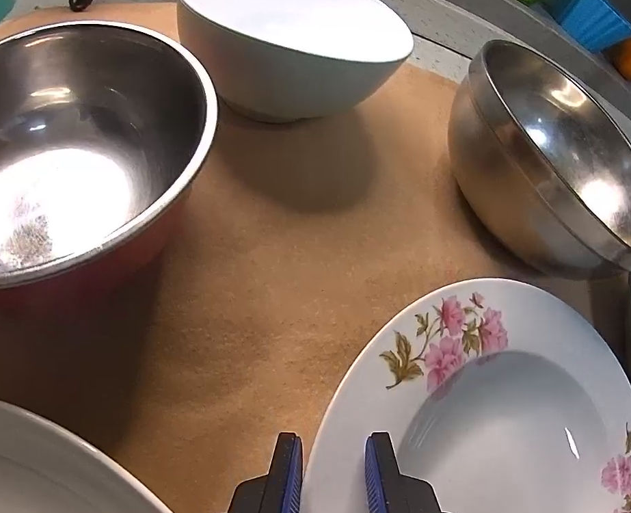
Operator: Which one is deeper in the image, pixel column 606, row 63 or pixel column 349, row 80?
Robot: Pixel column 606, row 63
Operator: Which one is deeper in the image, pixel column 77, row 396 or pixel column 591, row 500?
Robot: Pixel column 591, row 500
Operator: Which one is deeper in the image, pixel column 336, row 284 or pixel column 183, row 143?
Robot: Pixel column 336, row 284
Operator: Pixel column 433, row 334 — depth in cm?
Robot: 14.3 cm
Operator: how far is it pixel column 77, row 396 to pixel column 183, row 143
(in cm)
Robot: 8.7 cm
